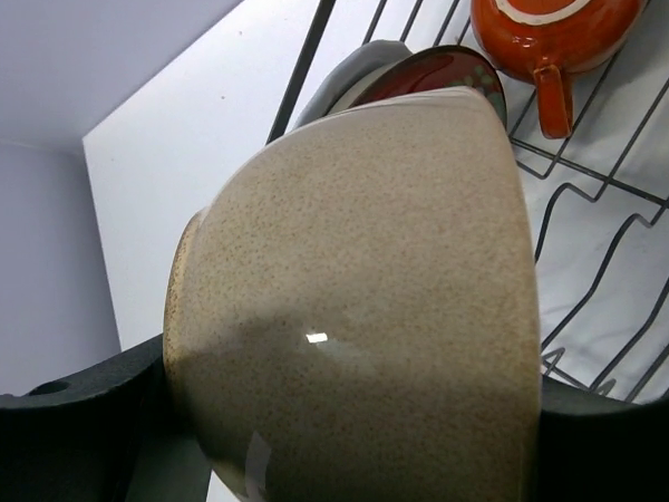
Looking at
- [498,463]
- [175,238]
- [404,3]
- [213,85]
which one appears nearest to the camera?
[498,463]

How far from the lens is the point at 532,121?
10.99 inches

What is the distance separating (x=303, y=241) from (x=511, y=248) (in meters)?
0.032

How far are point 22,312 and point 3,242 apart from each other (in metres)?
0.088

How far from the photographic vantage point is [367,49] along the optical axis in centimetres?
21.0

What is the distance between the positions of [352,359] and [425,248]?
2.0 centimetres

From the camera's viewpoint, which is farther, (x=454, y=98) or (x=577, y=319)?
(x=577, y=319)

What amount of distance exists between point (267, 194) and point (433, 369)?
4.1cm

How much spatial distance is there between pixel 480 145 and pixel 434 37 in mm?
289

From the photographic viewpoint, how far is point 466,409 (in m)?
0.061

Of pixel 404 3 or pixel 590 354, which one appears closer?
pixel 590 354

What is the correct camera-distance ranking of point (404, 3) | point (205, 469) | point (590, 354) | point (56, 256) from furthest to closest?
point (56, 256)
point (404, 3)
point (590, 354)
point (205, 469)

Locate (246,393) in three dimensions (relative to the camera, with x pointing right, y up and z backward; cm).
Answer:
(-1.5, -2.4, -7.3)

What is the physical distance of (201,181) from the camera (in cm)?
46.0

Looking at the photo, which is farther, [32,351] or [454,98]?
[32,351]

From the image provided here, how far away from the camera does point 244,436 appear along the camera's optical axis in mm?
73

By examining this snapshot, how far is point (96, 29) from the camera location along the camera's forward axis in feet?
1.360

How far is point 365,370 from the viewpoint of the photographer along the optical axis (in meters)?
0.065

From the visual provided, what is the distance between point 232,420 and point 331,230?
1.44 inches

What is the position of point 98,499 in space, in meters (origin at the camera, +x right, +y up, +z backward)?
(-0.038, -0.040, -0.069)

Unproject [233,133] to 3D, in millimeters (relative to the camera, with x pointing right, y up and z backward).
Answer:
(-100, 116, -432)

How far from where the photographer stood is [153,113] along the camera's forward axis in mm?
504

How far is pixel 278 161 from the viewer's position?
3.22 inches
